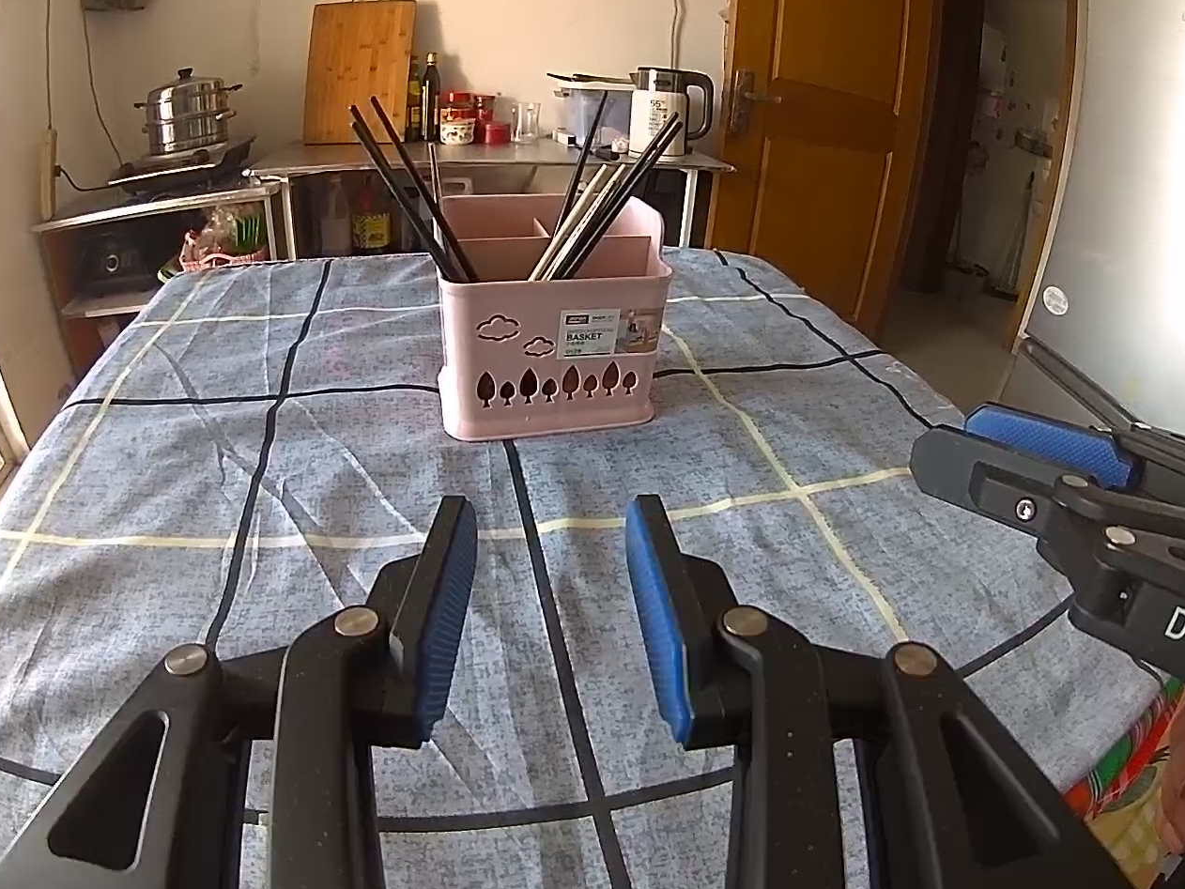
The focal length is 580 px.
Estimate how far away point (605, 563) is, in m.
0.286
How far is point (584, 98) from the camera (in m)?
1.458
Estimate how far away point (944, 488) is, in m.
0.124
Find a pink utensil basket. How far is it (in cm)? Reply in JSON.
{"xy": [533, 355], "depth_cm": 36.2}
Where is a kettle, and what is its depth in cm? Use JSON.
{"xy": [658, 97], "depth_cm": 128.1}
